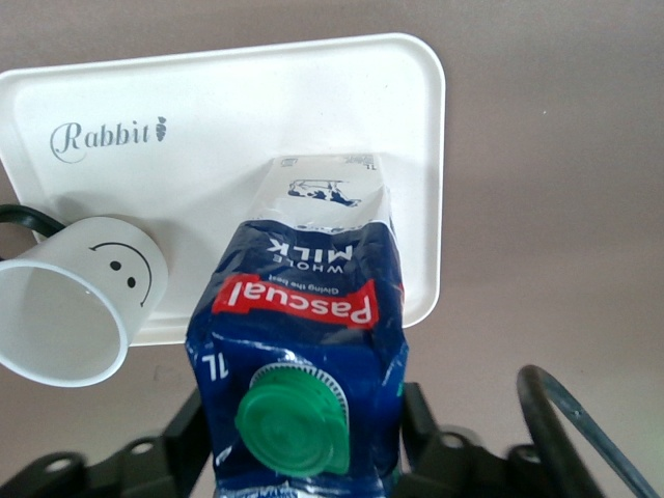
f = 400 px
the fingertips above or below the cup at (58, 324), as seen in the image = below
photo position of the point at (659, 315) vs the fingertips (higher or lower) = higher
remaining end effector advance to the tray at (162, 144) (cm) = 13.8
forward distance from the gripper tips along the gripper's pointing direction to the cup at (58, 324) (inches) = 4.6
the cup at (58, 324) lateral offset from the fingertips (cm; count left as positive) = +18.2
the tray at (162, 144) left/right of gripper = left
